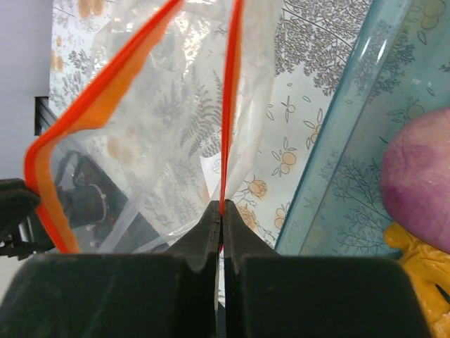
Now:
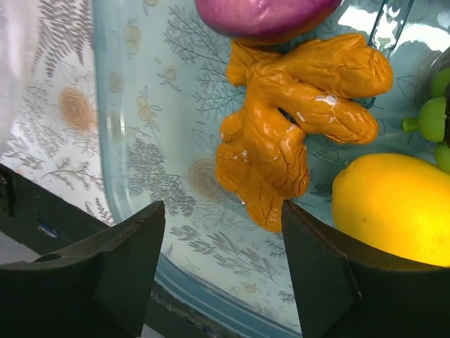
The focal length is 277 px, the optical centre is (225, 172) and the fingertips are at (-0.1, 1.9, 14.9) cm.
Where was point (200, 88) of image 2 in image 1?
[346, 224]
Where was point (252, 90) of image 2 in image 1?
[413, 265]
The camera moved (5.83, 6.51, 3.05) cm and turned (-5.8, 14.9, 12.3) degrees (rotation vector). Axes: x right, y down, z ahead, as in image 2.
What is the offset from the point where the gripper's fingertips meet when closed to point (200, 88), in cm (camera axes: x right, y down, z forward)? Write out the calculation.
In image 1: (346, 224)
Lens distortion: small
Corrected for the turn = (346, 224) rotated by (5.8, -14.9, -12.3) degrees = (272, 175)
Disparity in y = 175 − 88 = 87 px
Pixels from centre = 175 − 172 = 3 px
Depth = (focal length × move down − pixels from centre × move ahead) ÷ disparity = (277 × 6.51 − 3 × 3.05) ÷ 87 = (1803.27 − 9.15) ÷ 87 = 1794.12 ÷ 87 = 20.6 cm
Right of the camera = (x − centre x) × depth ÷ focal length = (200 − 225) × 20.6 ÷ 277 = -1.9 cm
Down from the camera = (y − centre y) × depth ÷ focal length = (88 − 172) × 20.6 ÷ 277 = -6.2 cm
From the fingertips = (right, down, depth) − fingertips = (-1.9, -6.2, 20.6) − (-0.1, 1.9, 14.9) = (-1.8, -8.1, 5.7) cm
Between the fingers? no
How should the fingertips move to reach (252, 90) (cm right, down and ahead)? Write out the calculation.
In image 1: (413, 265)
Lens distortion: small
Corrected for the turn = (413, 265) rotated by (5.8, -14.9, -12.3) degrees = (330, 196)
Disparity in y = 196 − 90 = 106 px
Pixels from centre = 196 − 172 = 24 px
Depth = (focal length × move down − pixels from centre × move ahead) ÷ disparity = (277 × 6.51 − 24 × 3.05) ÷ 106 = (1803.27 − 73.2) ÷ 106 = 1730.07 ÷ 106 = 16.3 cm
Right of the camera = (x − centre x) × depth ÷ focal length = (252 − 225) × 16.3 ÷ 277 = 1.6 cm
Down from the camera = (y − centre y) × depth ÷ focal length = (90 − 172) × 16.3 ÷ 277 = -4.8 cm
From the fingertips = (right, down, depth) − fingertips = (1.6, -4.8, 16.3) − (-0.1, 1.9, 14.9) = (1.7, -6.7, 1.4) cm
Between the fingers? no
